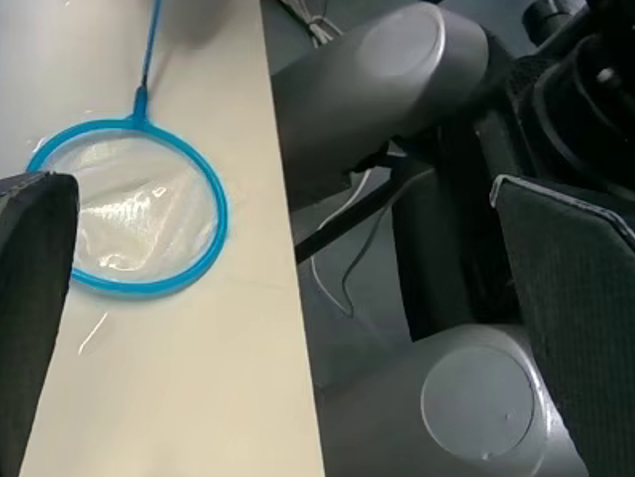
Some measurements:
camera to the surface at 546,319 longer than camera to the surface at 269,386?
No
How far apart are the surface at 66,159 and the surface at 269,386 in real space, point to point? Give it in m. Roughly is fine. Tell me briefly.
It comes to 0.13 metres.
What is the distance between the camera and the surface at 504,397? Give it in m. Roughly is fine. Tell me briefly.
The depth is 0.34 metres.
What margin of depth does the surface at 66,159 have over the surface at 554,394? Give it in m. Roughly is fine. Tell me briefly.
The surface at 66,159 sits 0.17 metres further back.
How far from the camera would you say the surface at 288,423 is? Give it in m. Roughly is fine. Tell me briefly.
It's roughly 0.23 metres from the lens.
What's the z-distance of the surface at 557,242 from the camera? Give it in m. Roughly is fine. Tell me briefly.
0.09 metres from the camera.
